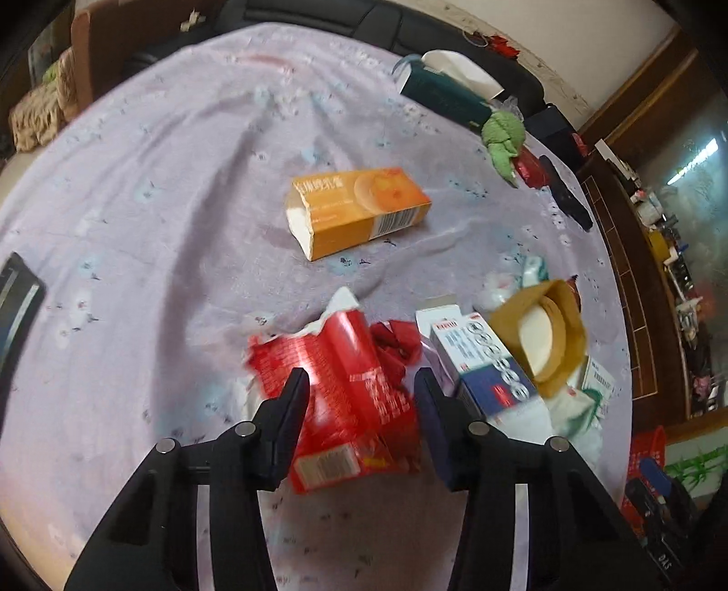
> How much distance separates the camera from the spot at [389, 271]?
19.6 centimetres
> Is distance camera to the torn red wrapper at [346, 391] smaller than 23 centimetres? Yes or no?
yes
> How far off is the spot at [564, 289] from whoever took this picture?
14.6 centimetres
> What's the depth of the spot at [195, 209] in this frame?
15.3 centimetres
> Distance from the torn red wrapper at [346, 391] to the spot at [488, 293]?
13.0 centimetres
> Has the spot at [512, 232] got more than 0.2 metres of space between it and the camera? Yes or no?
yes
